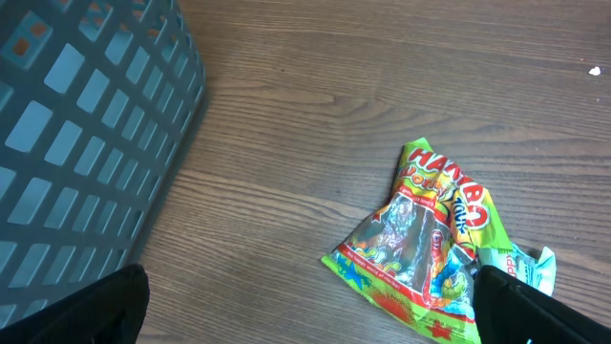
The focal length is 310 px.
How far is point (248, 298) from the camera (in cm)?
30.3
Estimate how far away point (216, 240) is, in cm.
32.3
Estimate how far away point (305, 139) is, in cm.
34.8
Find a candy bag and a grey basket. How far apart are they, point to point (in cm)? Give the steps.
Candy bag: pixel (404, 258), depth: about 26.7 cm
Grey basket: pixel (102, 79), depth: about 19.8 cm
Offset across the image: about 25.4 cm
Depth offset = 26.7 - 19.8 = 6.9 cm
Total distance = sqrt(offset across the image^2 + depth offset^2) = sqrt(25.4^2 + 6.9^2) = 26.3 cm
